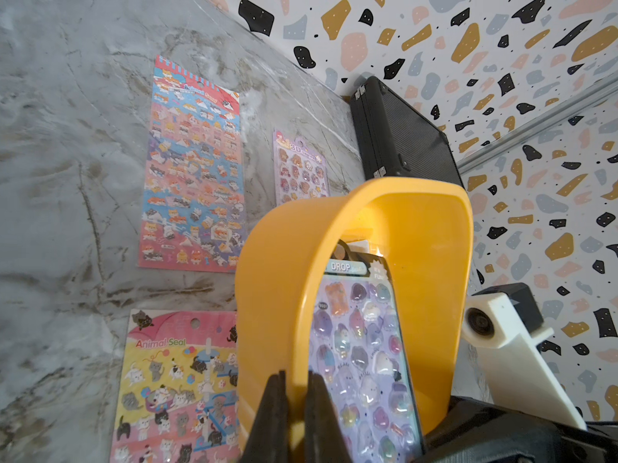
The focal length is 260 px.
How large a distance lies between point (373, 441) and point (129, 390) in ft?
0.52

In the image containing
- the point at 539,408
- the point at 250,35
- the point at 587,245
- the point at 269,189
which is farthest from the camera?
the point at 587,245

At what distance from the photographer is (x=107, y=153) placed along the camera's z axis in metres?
0.21

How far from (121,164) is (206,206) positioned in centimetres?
7.4

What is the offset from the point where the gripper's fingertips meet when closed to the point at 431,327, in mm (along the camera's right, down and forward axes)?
(94, 13, 101)

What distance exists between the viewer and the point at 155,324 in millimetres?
187

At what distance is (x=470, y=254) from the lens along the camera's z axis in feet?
0.56

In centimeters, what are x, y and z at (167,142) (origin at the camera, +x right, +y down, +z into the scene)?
(-13.4, -7.9, 24.3)

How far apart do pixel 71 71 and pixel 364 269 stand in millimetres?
278

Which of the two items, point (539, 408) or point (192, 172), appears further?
point (192, 172)

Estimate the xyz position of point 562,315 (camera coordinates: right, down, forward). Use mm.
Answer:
(553, 172, 589)

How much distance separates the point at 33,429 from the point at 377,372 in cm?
19.6

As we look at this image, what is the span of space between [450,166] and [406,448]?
0.58 metres

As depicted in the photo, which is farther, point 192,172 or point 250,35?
point 250,35

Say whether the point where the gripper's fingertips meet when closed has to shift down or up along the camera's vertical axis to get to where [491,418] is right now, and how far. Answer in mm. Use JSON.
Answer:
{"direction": "down", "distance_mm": 61}

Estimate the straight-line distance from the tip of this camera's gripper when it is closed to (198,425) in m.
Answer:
0.14

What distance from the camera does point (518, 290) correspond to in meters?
0.18

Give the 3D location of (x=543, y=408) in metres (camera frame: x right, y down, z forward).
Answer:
(0.148, 0.105, 0.168)

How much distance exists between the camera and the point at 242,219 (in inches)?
10.52

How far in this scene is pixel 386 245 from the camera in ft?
0.63

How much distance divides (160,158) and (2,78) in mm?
107

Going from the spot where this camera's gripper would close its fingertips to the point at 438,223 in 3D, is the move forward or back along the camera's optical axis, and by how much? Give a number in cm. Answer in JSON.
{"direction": "forward", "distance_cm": 8.1}

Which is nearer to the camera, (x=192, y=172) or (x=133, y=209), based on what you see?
(x=133, y=209)

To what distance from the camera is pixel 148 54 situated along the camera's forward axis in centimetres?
26.4

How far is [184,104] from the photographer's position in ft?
0.89

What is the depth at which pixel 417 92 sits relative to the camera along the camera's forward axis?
0.57m

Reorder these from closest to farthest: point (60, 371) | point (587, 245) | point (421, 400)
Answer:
point (60, 371), point (421, 400), point (587, 245)
